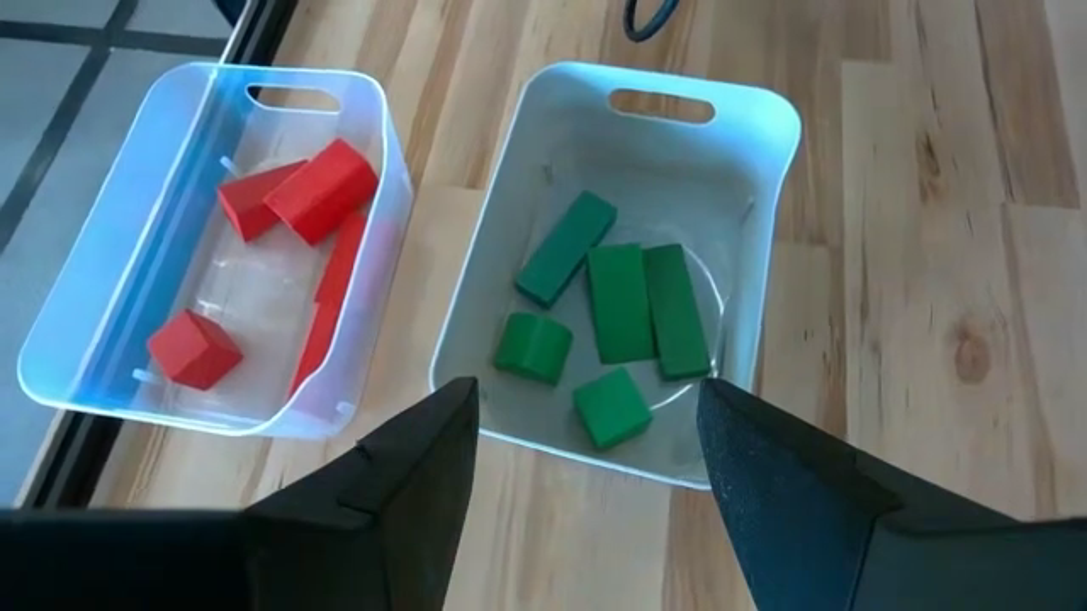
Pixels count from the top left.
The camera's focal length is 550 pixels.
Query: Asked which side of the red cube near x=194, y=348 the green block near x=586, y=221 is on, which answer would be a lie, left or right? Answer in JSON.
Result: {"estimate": "left"}
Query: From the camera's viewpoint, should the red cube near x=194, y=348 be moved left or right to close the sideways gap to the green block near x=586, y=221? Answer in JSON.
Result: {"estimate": "right"}
